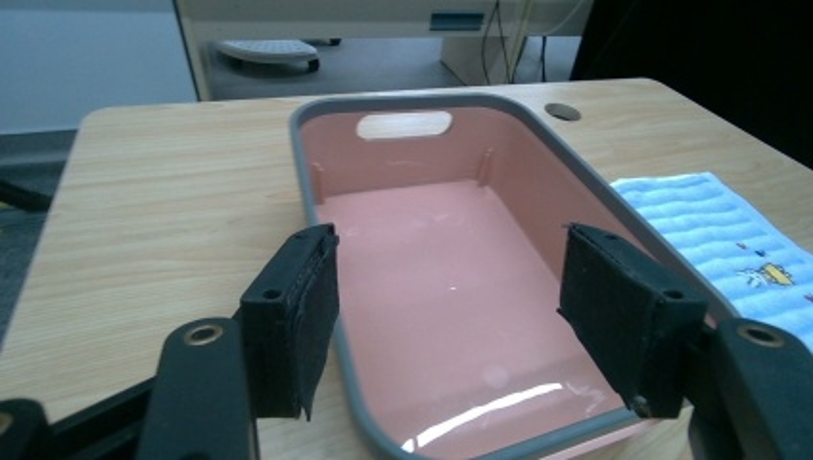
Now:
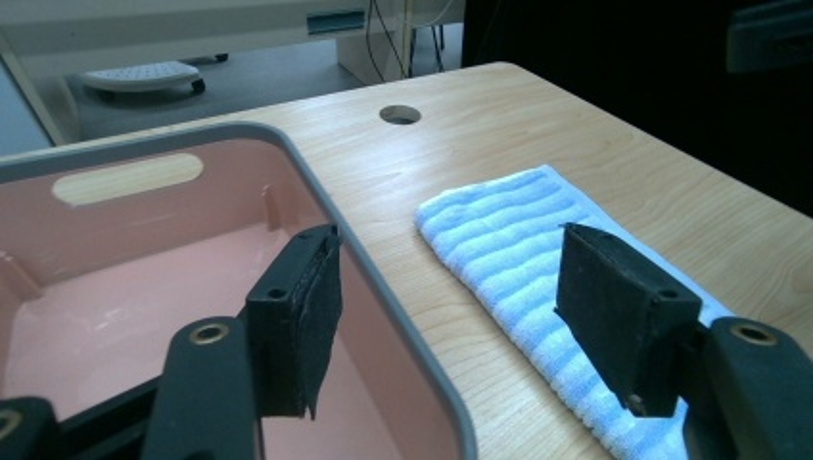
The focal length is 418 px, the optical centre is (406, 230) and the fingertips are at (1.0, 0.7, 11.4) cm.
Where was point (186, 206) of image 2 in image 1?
[428, 154]
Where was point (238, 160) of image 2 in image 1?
[478, 124]
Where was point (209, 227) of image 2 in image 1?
[435, 175]
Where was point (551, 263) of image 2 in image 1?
[723, 250]
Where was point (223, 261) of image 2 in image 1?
[441, 205]
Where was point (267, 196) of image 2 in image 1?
[489, 157]
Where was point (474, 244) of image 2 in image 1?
[654, 224]
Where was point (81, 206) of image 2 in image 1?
[367, 139]
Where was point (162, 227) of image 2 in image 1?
[406, 167]
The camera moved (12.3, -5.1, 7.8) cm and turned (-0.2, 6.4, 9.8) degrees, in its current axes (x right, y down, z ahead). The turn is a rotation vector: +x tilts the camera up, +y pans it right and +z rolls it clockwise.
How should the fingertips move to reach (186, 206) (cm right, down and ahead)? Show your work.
Match in image 1: (428, 154)
Lens distortion: small
With the camera's turn undone = (428, 154) rotated by (0.2, -6.4, -9.8) degrees = (368, 154)
Parallax in x = 368 - 186 = 182 px
Pixels from centre = 368 - 406 = -38 px
Depth = (focal length * move right - pixels from centre * move ahead) / parallax = (418 * 12.3 - (-38) * 7.8) / 182 = (5141.4 - (-296.4)) / 182 = 5437.8 / 182 = 29.9 cm
Right of the camera: about -15.9 cm
Down from the camera: about -1.8 cm
From the fingertips = (right, down, depth) - fingertips = (-15.9, -1.8, 29.9) - (1.0, 0.7, 11.4) = (-16.9, -2.5, 18.5) cm
Would closing now pinch that exact spot? no
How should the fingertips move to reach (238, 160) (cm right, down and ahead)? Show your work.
Match in image 1: (478, 124)
Lens distortion: small
With the camera's turn undone = (478, 124) rotated by (0.2, -6.4, -9.8) degrees = (412, 117)
Parallax in x = 412 - 238 = 174 px
Pixels from centre = 412 - 406 = 6 px
Depth = (focal length * move right - pixels from centre * move ahead) / parallax = (418 * 12.3 - 6 * 7.8) / 174 = (5141.4 - 46.8) / 174 = 5094.6 / 174 = 29.3 cm
Right of the camera: about -11.9 cm
Down from the camera: about -5.0 cm
From the fingertips = (right, down, depth) - fingertips = (-11.9, -5.0, 29.3) - (1.0, 0.7, 11.4) = (-12.9, -5.7, 17.9) cm
Would closing now pinch that exact spot? no
